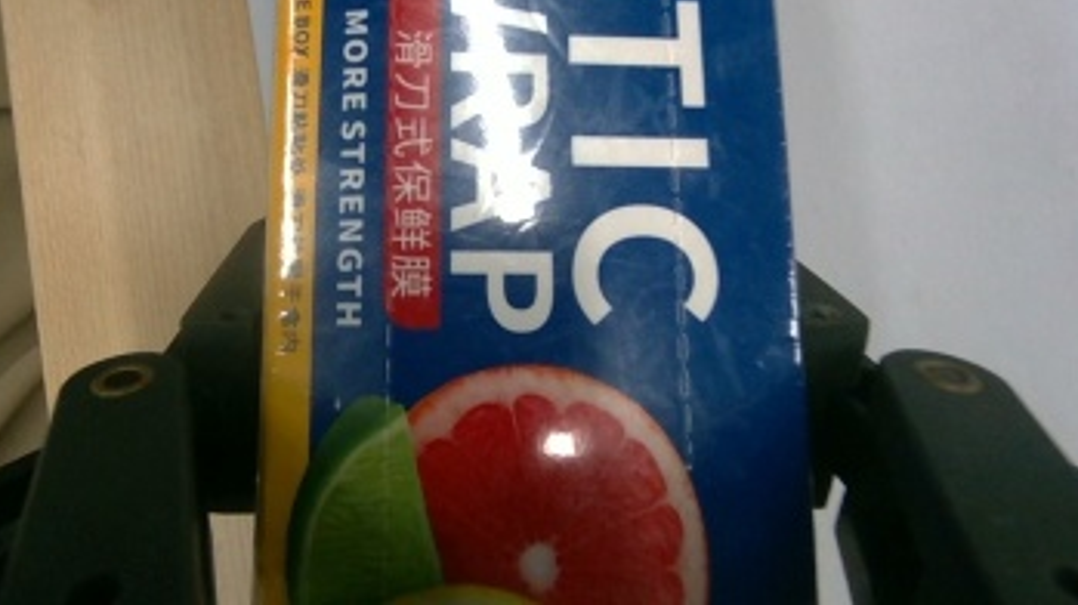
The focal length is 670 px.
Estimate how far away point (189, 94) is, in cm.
18.1
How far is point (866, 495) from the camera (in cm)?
6.9
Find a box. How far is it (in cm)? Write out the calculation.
Pixel: (576, 174)
Opposite edges: (267, 234), (789, 234)
Apparent size = 789 − 267 = 522 px
Physical size ≈ 4.8 cm
Depth = focal length × physical size / apparent size = 670 × 4.8 / 522 = 6.2 cm
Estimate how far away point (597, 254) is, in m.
0.06
